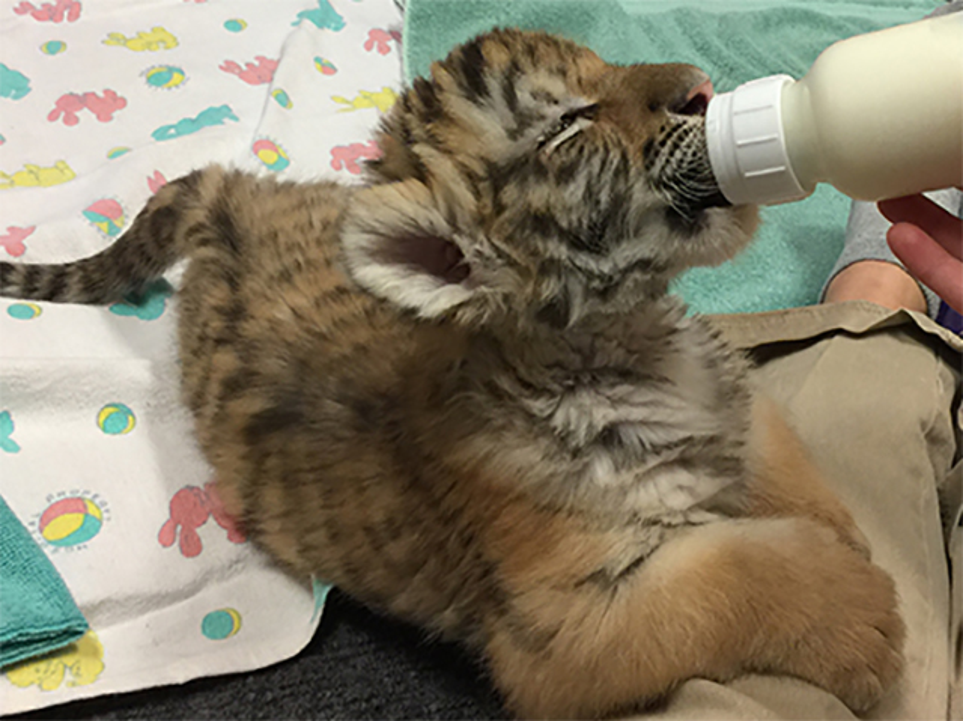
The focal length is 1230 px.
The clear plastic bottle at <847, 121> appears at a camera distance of 15.5 inches.
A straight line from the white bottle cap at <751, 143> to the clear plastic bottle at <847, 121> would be 1.3 inches long.
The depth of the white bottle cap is 16.3 inches.
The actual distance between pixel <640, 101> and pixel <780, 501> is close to 8.4 inches.
